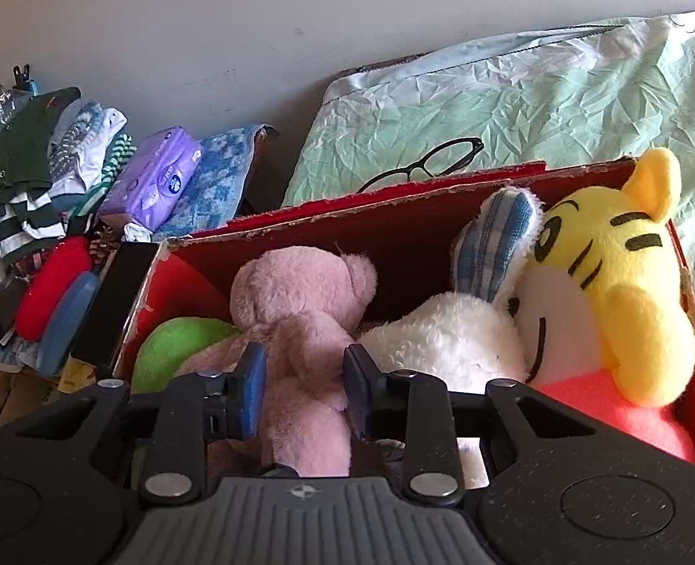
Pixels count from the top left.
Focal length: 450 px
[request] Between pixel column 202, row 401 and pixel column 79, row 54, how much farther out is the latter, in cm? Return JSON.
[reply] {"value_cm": 54.2}
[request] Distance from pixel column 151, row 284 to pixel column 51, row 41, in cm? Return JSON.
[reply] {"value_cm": 67.6}
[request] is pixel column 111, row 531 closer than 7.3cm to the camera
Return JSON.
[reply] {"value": true}
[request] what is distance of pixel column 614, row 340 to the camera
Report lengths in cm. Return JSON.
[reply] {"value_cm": 13.5}
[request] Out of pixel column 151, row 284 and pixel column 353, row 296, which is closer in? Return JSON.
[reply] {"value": "pixel column 353, row 296"}
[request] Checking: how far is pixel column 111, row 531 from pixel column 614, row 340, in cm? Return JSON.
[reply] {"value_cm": 15.0}
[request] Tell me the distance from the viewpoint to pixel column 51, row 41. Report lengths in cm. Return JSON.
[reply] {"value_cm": 60.1}
